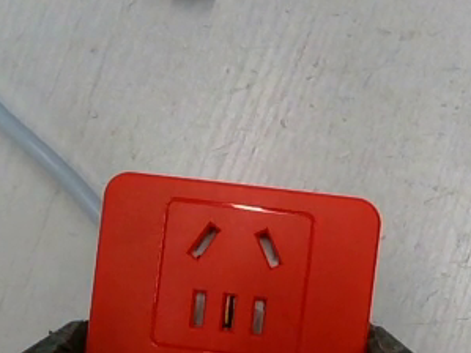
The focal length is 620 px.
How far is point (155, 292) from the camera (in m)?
0.130
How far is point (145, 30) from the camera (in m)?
0.231
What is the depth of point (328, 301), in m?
0.129
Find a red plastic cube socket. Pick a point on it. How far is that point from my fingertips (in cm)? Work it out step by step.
Where the fingertips would meet: at (225, 340), depth ≈ 14.9 cm
Red plastic cube socket: at (233, 292), depth ≈ 12.9 cm
Ahead = object depth - fingertip depth = 12.9 - 14.9 = -2.0 cm
Right of the fingertips ≈ 0.2 cm
Down from the fingertips ≈ -1.2 cm
Distance = sqrt(ahead^2 + right^2 + down^2) = sqrt((-2.0)^2 + 0.2^2 + (-1.2)^2) = 2.3 cm
